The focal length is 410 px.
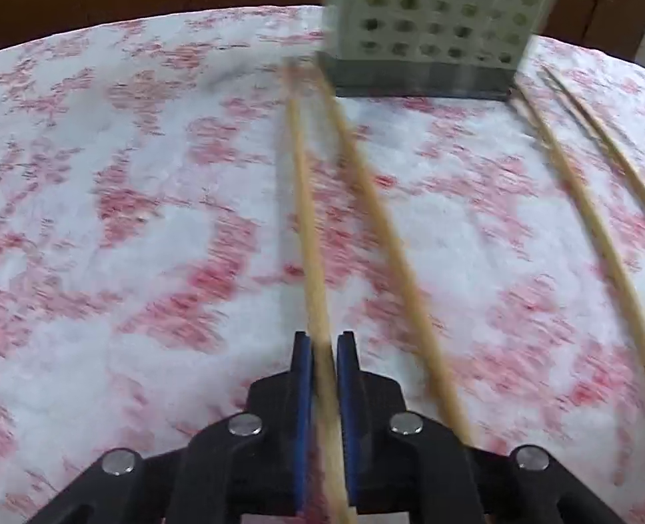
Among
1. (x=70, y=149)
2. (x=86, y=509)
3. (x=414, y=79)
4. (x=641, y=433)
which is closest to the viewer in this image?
(x=86, y=509)

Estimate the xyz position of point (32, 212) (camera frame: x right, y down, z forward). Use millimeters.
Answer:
(-136, -22, 156)

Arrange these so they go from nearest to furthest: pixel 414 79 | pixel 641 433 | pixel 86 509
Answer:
pixel 86 509 < pixel 641 433 < pixel 414 79

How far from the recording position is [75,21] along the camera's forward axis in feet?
3.475

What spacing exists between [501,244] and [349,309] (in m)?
0.074

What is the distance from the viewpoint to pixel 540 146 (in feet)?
0.682

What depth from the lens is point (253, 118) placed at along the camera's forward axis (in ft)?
0.658

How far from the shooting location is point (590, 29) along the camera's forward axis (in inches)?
48.28

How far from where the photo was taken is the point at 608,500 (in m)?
0.100

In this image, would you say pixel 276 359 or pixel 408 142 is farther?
pixel 408 142

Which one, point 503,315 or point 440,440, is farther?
point 503,315

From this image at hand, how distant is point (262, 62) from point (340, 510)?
0.795 feet

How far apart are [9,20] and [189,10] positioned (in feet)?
2.366

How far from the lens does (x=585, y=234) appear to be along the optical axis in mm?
170

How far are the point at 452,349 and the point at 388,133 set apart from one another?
11.7cm

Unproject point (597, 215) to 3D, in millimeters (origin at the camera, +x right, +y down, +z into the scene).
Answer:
(140, -22, 174)

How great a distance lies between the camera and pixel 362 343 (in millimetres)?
134

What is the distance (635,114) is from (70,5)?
155.5cm

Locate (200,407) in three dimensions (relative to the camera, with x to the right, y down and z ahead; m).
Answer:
(-0.037, 0.045, 0.117)

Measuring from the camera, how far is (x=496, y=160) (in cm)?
19.6

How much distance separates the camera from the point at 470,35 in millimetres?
195

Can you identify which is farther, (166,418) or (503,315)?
(503,315)

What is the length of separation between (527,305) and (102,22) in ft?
4.988
